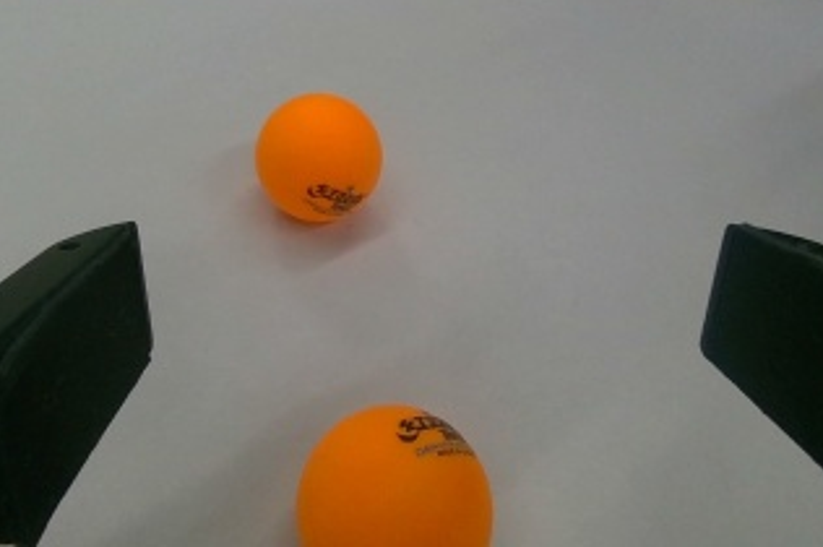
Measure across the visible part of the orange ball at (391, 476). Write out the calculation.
Physical size: about 3.6 cm
Endpoints: (303, 476), (485, 476)
Size in the image = 485 - 303 = 182 px
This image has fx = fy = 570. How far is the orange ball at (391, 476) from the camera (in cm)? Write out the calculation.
Distance from the camera = focal length * physical size / size in the image = 570 * 3.6 / 182 = 11.3 cm
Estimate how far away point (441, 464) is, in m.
0.106
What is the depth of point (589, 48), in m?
0.291
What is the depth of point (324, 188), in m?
0.165
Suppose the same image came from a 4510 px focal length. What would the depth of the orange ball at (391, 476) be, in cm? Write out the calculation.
Distance from the camera = focal length * physical size / size in the image = 4510 * 3.6 / 182 = 89.2 cm
